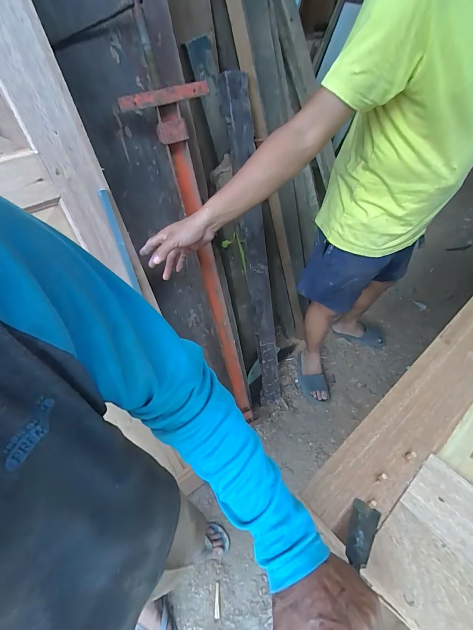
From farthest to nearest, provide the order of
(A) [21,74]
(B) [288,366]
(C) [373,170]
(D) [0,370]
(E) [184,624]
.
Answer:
(B) [288,366] → (E) [184,624] → (C) [373,170] → (A) [21,74] → (D) [0,370]

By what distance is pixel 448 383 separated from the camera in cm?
54.4

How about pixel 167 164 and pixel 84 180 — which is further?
pixel 167 164

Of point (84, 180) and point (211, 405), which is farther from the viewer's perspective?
point (84, 180)

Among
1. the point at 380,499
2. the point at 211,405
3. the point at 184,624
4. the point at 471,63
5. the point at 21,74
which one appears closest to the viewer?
the point at 211,405

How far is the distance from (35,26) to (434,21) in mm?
657

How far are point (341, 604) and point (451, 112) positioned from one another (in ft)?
2.792

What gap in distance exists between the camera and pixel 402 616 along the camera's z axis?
1.149 feet

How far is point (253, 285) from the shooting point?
3.816 feet

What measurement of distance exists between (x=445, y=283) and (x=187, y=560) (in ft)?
7.496

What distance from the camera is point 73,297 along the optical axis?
187 mm

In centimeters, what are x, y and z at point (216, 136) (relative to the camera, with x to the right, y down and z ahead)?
(-7.2, -65.2, 112.3)

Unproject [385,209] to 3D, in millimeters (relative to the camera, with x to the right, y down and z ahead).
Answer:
(400, -283, 828)

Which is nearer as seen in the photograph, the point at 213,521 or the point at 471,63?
the point at 471,63

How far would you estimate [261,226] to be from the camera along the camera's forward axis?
1137mm

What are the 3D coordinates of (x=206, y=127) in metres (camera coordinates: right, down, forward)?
(-0.089, -0.565, 0.926)

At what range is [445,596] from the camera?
1.169 feet

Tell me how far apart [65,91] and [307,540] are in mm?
783

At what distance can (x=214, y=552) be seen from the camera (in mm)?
1059

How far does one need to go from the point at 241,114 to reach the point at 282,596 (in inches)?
43.44

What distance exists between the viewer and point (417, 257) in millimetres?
2137

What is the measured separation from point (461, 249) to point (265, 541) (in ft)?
8.913

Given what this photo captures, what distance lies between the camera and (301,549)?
0.302 metres
